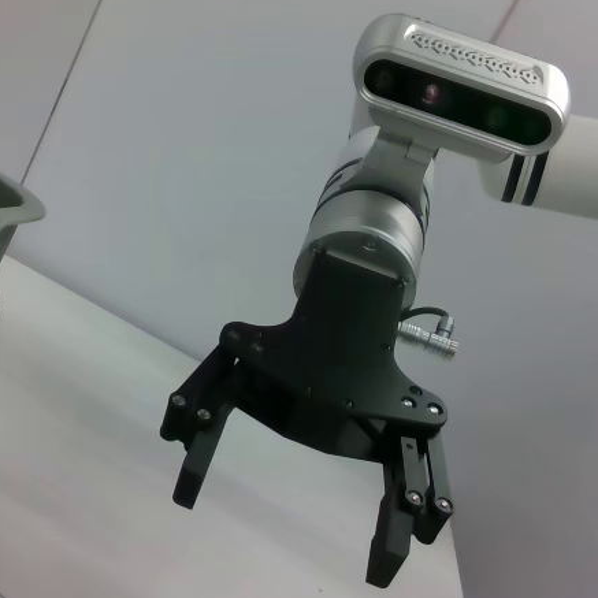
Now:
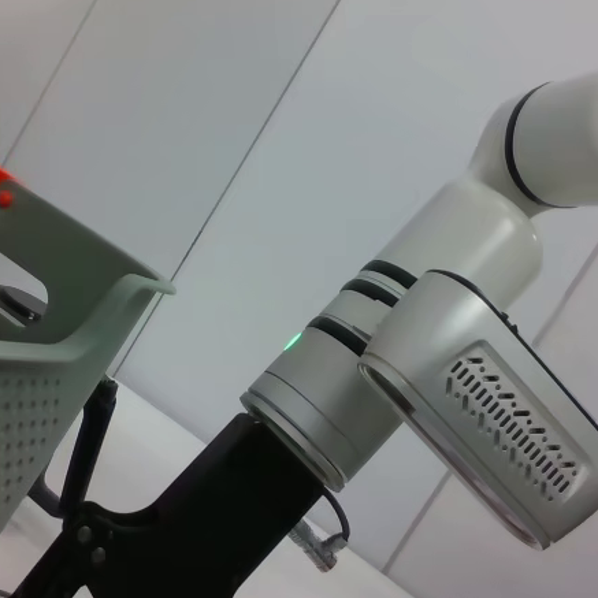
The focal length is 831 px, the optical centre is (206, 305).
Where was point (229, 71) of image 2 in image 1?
out of view
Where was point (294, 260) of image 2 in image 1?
[172, 106]
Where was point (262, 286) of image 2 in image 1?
[141, 137]
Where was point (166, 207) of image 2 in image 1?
[25, 55]
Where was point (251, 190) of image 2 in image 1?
[117, 30]
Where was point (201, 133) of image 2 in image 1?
out of view
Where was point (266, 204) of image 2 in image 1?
[135, 45]
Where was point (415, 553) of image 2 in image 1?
hidden
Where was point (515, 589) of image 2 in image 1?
hidden
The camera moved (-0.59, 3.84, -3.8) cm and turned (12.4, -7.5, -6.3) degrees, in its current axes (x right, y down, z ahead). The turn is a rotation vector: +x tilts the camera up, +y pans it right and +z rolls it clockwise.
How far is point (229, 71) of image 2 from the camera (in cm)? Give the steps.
In image 1: out of view, so can't triangulate
Depth ≈ 102.4 cm
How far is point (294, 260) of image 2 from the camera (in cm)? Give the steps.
In image 1: (172, 106)
Lens distortion: small
Without the rotation = (172, 106) rotated by (-12.4, 7.5, 6.3) degrees = (292, 292)
Disparity in y = 292 - 260 = 32 px
Pixels from centre = 292 - 305 = -13 px
Depth = (focal length * move down - pixels from centre * move ahead) / disparity = (831 * 3.84 - (-13) * (-3.8)) / 32 = (3191.04 - 49.4) / 32 = 3141.64 / 32 = 98.2 cm
